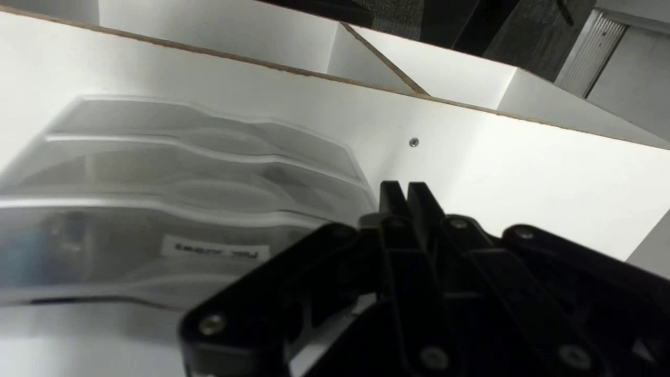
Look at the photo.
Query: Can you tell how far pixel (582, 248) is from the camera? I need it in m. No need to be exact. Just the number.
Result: 0.11
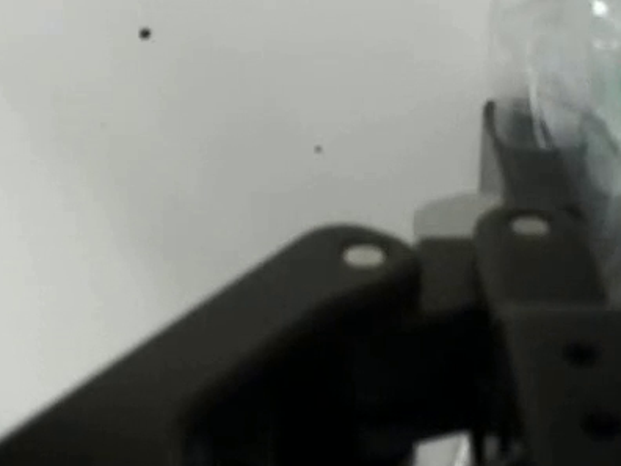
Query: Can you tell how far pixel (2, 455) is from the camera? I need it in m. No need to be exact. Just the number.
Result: 0.09
